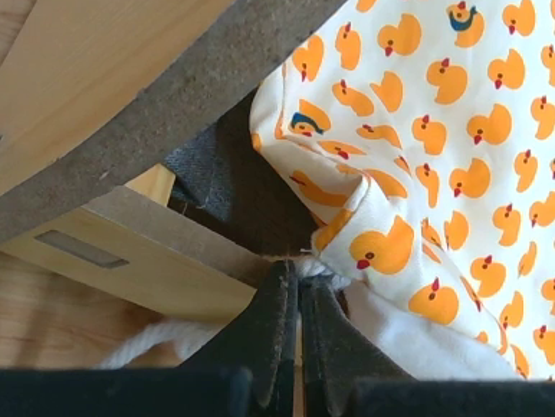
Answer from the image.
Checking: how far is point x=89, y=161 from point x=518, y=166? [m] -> 0.181 m
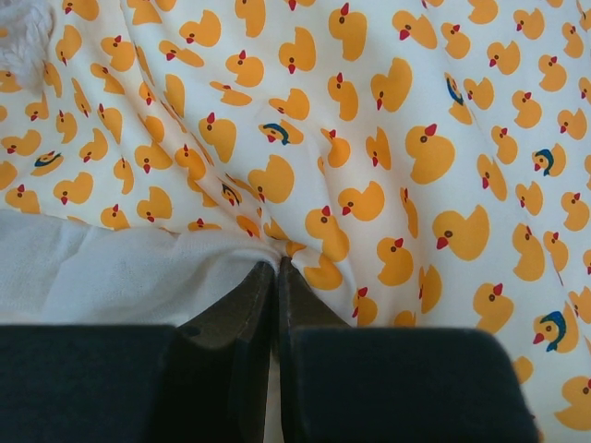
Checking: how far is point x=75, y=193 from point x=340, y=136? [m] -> 0.115 m
